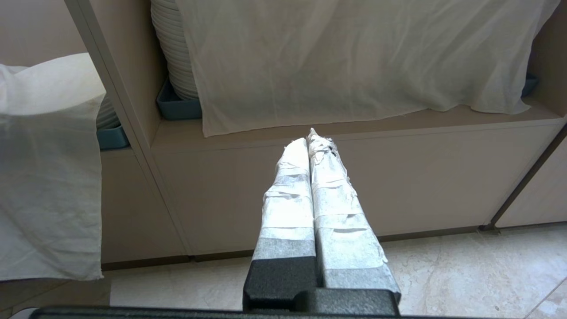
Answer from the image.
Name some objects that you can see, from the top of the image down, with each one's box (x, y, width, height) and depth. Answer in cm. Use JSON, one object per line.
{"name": "stack of white plates", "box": [151, 0, 47, 100], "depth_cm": 46.2}
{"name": "white cloth", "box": [177, 0, 382, 136], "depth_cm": 50.2}
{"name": "white cloth", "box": [0, 53, 105, 227], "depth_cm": 48.1}
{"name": "blue tray", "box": [521, 73, 18, 24], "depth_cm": 57.8}
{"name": "blue tray", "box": [156, 78, 46, 43], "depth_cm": 53.7}
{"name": "stack of white plates", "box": [96, 94, 24, 36], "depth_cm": 47.6}
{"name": "blue tray", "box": [97, 125, 32, 25], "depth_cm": 48.2}

